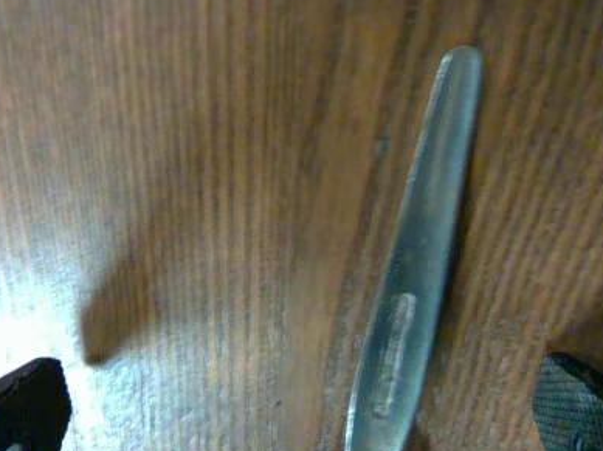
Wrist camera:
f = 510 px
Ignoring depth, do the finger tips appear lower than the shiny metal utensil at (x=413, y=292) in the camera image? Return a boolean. true
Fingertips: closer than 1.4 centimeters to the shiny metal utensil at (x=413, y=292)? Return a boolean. false
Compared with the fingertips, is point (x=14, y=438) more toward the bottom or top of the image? bottom
